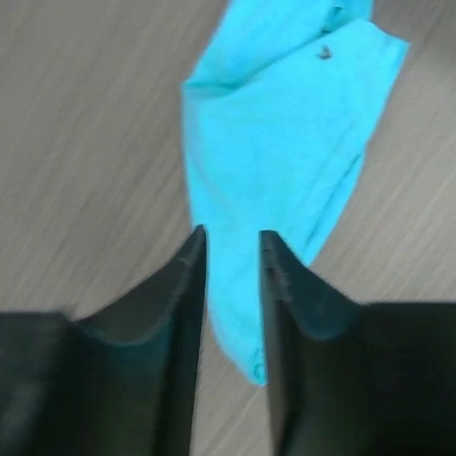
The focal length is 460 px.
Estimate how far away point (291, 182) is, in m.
0.392
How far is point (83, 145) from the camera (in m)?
0.441
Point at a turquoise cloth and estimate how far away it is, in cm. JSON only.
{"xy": [290, 83], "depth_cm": 36.9}
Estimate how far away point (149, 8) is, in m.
0.424
